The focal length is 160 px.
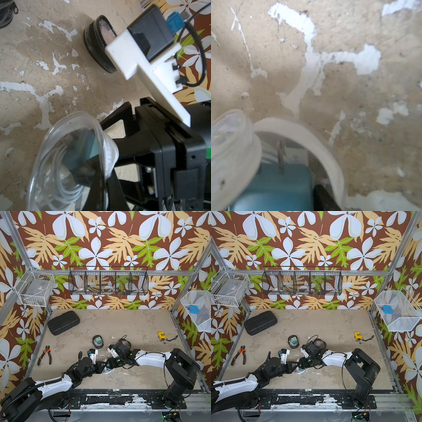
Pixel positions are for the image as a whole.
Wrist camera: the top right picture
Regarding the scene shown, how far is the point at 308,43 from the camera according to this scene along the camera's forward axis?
10.0 cm

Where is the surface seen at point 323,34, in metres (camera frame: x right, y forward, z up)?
(0.003, 0.097, 0.037)

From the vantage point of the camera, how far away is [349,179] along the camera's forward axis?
0.105 m

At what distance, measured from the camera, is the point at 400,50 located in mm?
89

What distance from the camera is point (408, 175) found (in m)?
0.096

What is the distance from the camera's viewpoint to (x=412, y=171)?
95 mm

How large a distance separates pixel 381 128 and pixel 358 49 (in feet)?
0.129

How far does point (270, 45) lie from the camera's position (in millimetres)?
107

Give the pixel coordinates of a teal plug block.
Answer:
[271, 199]

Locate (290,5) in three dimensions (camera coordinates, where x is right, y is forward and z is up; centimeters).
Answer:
(-1.6, 10.0, 5.7)

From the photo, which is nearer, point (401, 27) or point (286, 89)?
point (401, 27)

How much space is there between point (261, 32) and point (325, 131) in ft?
0.246

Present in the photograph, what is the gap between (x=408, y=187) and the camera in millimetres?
97

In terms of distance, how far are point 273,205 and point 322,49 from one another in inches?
3.13

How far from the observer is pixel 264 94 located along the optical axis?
11.3cm
